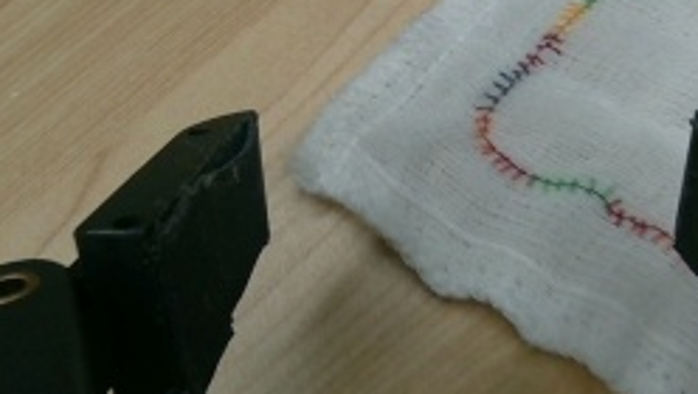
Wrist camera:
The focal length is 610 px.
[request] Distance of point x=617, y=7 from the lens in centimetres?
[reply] 13.5 cm
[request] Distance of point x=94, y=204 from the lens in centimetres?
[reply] 13.9 cm
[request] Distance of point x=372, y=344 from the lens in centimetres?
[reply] 11.7 cm
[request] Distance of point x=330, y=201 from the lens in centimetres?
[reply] 12.9 cm
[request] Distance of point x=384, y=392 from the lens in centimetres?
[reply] 11.4 cm
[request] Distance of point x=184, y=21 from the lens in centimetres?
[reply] 15.4 cm
